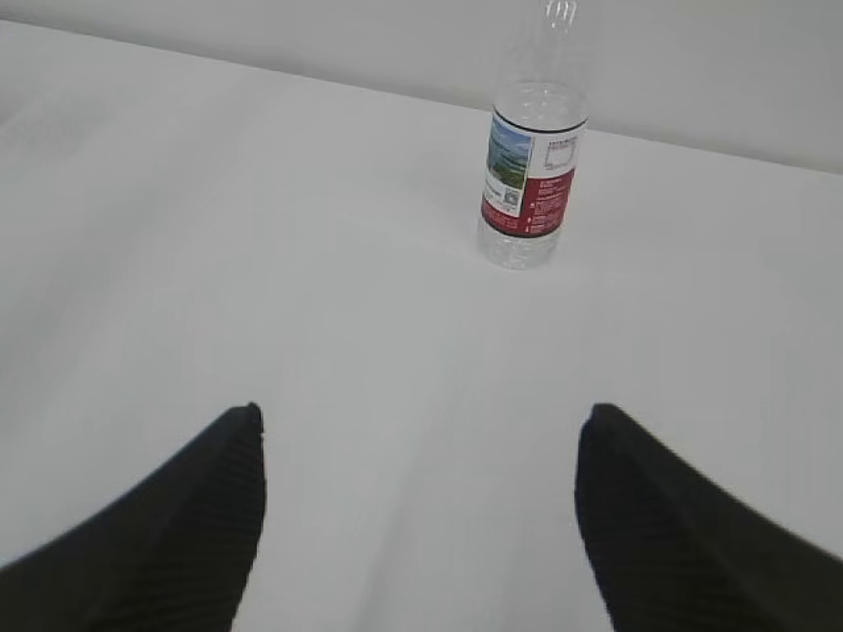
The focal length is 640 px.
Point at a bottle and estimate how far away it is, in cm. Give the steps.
Location: (540, 117)
Endpoints: (492, 127), (581, 139)
Size in pixels = √((581 − 492)² + (139 − 127)²) = 90 px
Actual size ≈ 5.8 cm
Distance = focal length × actual size / size in pixels = 640 × 5.8 / 90 = 41.2 cm
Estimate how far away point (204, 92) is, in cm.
66.4
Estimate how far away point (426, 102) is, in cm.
66.9
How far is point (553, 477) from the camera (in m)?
0.383
